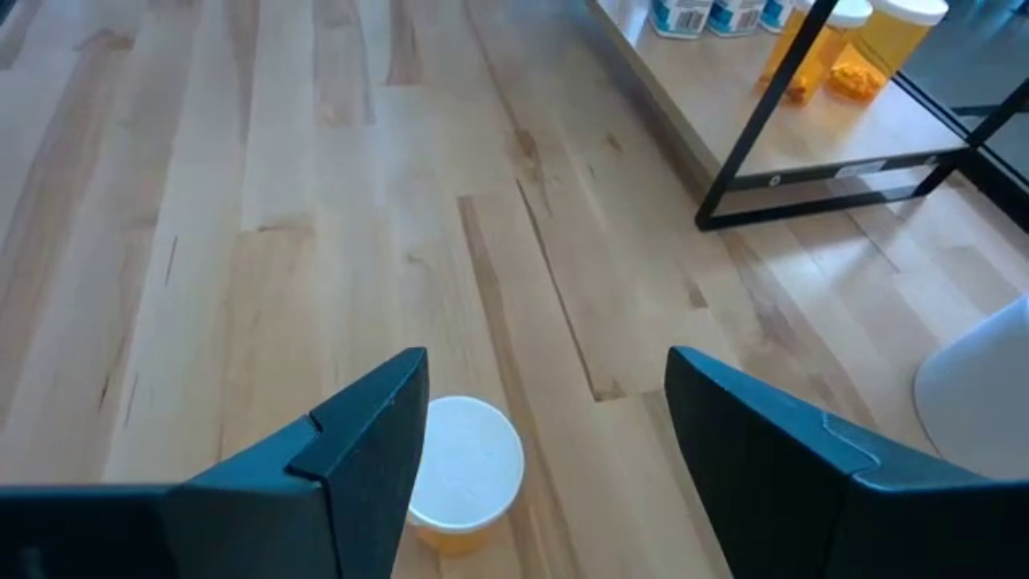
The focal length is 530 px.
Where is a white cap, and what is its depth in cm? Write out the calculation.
Location: (473, 459)
Opposite edges: (458, 533), (482, 403)
Apparent span = √((482 - 458)² + (533 - 403)²) = 132 px
Real span ≈ 4.2 cm
Depth = focal length × real span / apparent span = 530 × 4.2 / 132 = 16.9 cm
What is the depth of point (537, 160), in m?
0.369
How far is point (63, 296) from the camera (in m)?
0.268
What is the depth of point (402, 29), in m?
0.458
